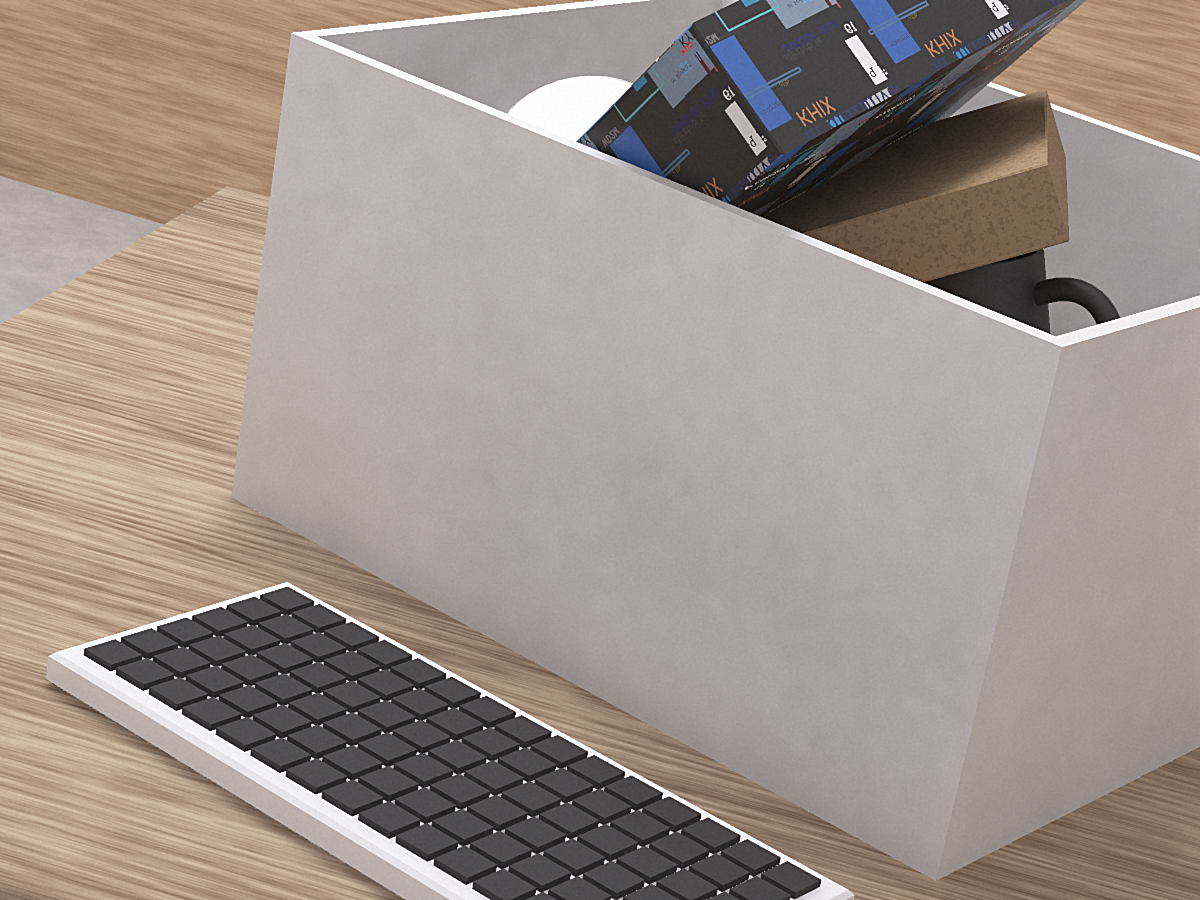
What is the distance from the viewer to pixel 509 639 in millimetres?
1269

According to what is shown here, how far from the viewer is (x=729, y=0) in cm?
149.9

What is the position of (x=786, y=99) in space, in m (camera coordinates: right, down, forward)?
(0.071, -0.134, 1.143)

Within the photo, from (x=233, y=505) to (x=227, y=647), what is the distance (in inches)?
7.11

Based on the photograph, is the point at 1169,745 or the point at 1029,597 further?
the point at 1169,745

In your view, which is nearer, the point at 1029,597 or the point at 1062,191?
the point at 1029,597

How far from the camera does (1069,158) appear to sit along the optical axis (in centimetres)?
138.7

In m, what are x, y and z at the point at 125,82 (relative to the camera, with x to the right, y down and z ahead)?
(-0.706, -0.547, 4.446)

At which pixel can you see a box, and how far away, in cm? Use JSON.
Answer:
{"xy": [809, 88], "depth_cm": 115.2}

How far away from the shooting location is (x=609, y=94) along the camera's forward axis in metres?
1.338

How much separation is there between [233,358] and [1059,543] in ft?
1.820

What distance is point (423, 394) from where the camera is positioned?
1.276 meters

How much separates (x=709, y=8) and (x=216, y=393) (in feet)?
1.025

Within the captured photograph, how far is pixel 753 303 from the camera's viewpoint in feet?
3.773

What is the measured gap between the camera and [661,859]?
3.572ft

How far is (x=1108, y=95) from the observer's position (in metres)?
3.899

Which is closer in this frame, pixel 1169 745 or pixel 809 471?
pixel 809 471

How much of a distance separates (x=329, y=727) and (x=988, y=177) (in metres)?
0.339
